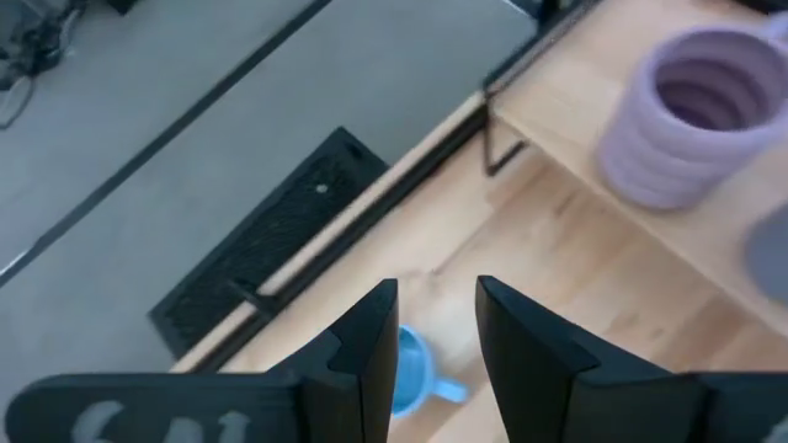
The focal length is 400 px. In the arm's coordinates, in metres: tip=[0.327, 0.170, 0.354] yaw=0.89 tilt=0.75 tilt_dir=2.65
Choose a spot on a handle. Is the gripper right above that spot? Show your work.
Handle: pixel (450, 389)
Where the gripper would land: (465, 364)
Error right in the picture ≈ -0.013 m
Error up in the picture ≈ -0.025 m
Picture right, in the arm's axes = (cos(yaw), sin(yaw)) = (cos(0.89), sin(0.89)) = (0.629, 0.777)
Picture up, in the arm's axes = (-sin(yaw), cos(yaw)) = (-0.777, 0.629)
Move = error right · picture right + error up · picture up = -0.013 · (0.629, 0.777) + (-0.025) · (-0.777, 0.629) = (0.011, -0.026) m
New position = tip + move = (0.327, 0.170) + (0.011, -0.026) = (0.338, 0.144) m
Length of the move = √(0.011² + (-0.026)²) = 0.028 m
Lined up (within 0.02 m)? 0.028 ≥ 0.02, so no
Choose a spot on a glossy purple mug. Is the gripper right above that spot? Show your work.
Glossy purple mug: pixel (702, 115)
Where the gripper would land: (465, 364)
Error right in the picture ≈ 0.182 m
Error up in the picture ≈ 0.154 m
Picture right, in the arm's axes = (cos(yaw), sin(yaw)) = (cos(0.89), sin(0.89)) = (0.629, 0.777)
Picture up, in the arm's axes = (-sin(yaw), cos(yaw)) = (-0.777, 0.629)
Move = error right · picture right + error up · picture up = 0.182 · (0.629, 0.777) + 0.154 · (-0.777, 0.629) = (-0.005, 0.238) m
New position = tip + move = (0.327, 0.170) + (-0.005, 0.238) = (0.322, 0.408) m
Length of the move = √((-0.005)² + 0.238²) = 0.238 m
Lined up (within 0.02 m)? 0.238 ≥ 0.02, so no
